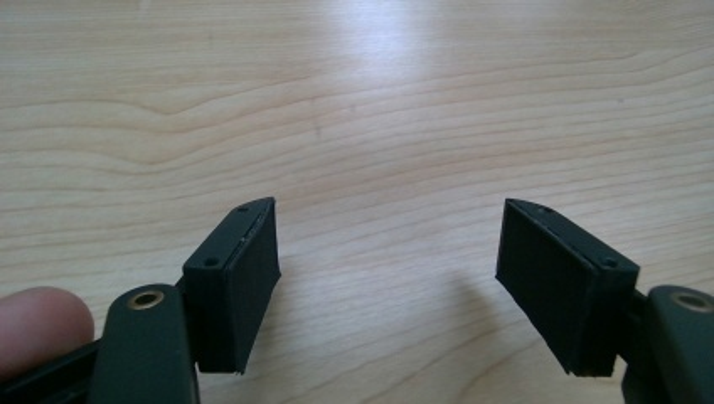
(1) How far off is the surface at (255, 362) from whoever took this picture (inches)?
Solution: 3.9 inches
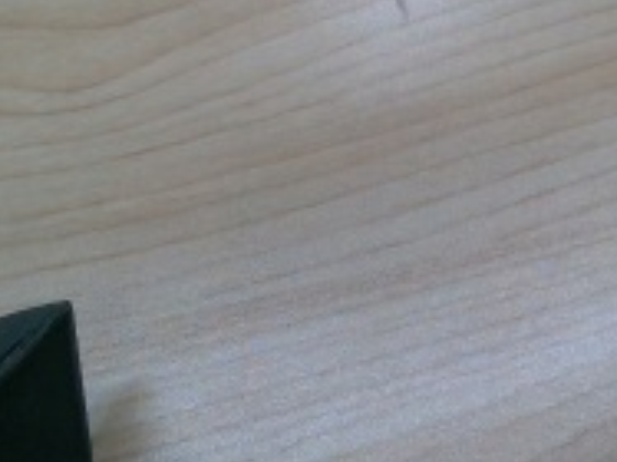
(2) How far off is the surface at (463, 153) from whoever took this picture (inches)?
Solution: 4.7 inches
